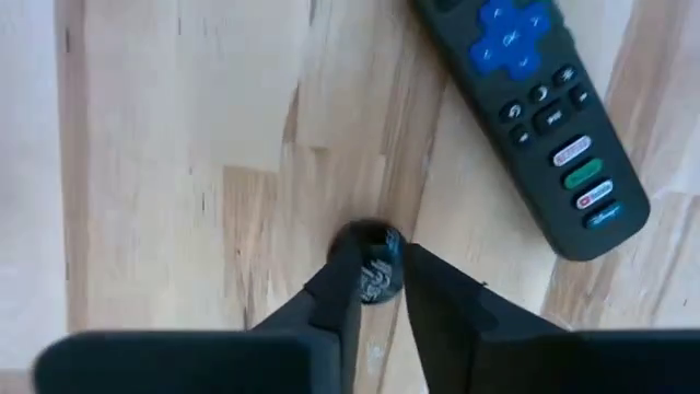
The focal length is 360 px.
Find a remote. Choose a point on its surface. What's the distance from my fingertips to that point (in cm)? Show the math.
Where the fingertips would meet: at (385, 261), depth ≈ 11.0 cm
Remote: at (504, 39), depth ≈ 12.4 cm
Ahead = object depth − fingertip depth = 12.4 − 11.0 = 1.4 cm
Right of the fingertips ≈ 4.4 cm
Down from the fingertips ≈ -7.5 cm
Total distance = √(ahead² + right² + down²) = √(1.4² + 4.4² + (-7.5)²) = 8.8 cm
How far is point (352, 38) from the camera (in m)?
0.138
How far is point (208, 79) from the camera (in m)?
0.136
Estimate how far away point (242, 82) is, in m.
0.138
